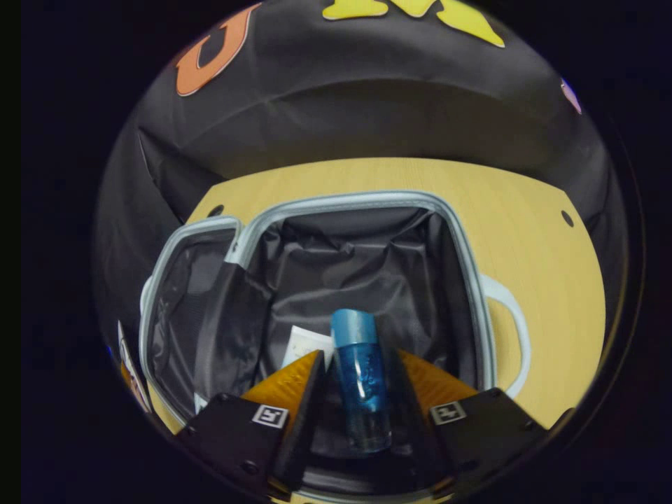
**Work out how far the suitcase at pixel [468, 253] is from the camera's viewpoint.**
~16.2 cm

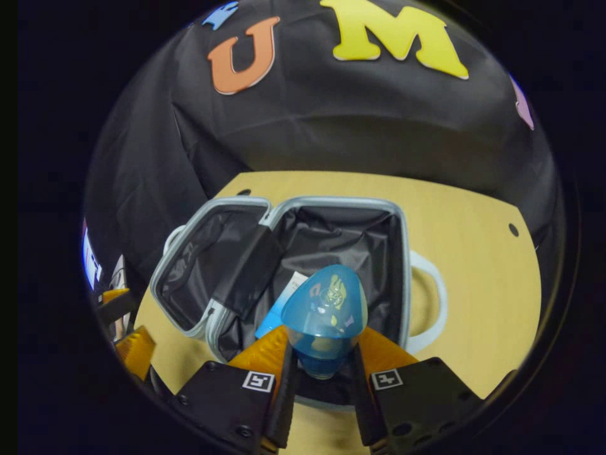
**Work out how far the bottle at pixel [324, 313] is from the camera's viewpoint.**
~8.0 cm

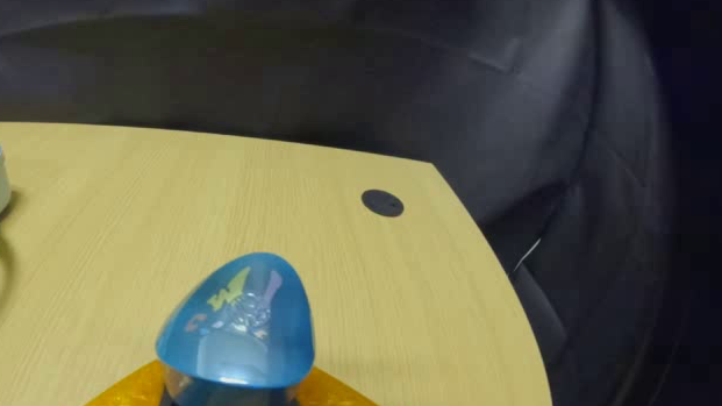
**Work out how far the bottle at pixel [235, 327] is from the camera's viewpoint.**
~8.4 cm

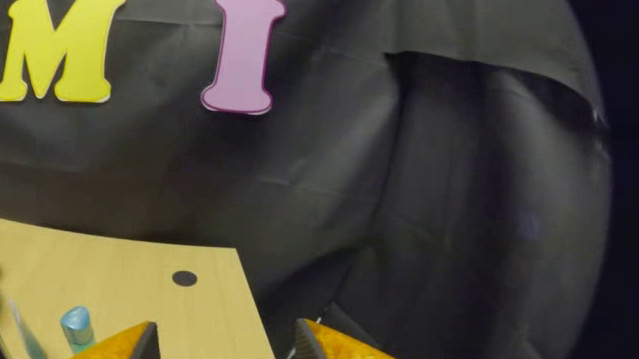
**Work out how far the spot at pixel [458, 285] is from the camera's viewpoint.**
~73.7 cm

